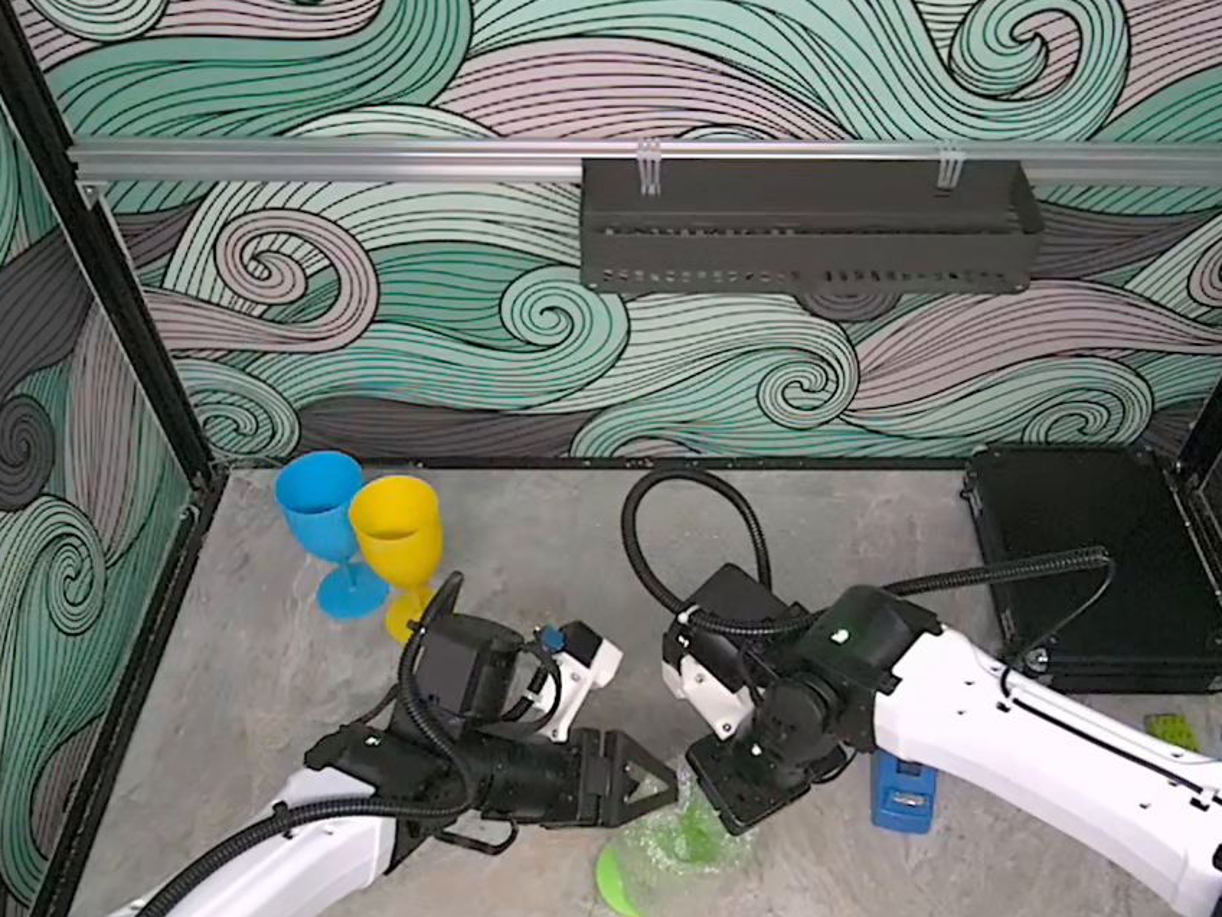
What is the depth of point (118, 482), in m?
1.110
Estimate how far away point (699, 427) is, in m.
1.253
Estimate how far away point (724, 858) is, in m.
0.743
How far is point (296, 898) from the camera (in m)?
0.535
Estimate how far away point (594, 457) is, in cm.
127.2
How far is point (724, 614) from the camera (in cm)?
63.6
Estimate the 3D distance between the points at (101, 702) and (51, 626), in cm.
12.3
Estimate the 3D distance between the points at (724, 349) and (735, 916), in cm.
60.7
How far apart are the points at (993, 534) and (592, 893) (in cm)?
56.4
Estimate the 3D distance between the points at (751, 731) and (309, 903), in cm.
29.0
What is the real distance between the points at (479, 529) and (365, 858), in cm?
63.9
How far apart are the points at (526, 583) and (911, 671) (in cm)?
63.9
